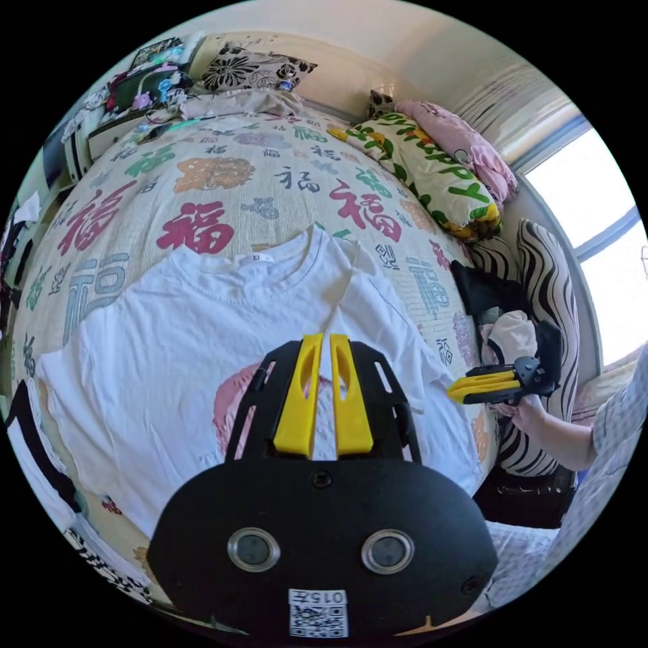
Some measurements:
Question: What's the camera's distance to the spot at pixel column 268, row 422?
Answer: 0.068 m

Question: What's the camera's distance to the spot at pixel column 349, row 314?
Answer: 0.278 m

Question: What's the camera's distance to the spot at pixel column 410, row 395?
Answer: 0.287 m

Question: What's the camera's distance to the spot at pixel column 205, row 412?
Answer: 0.173 m

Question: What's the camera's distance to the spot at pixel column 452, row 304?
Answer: 0.449 m

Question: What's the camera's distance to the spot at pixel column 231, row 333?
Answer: 0.209 m

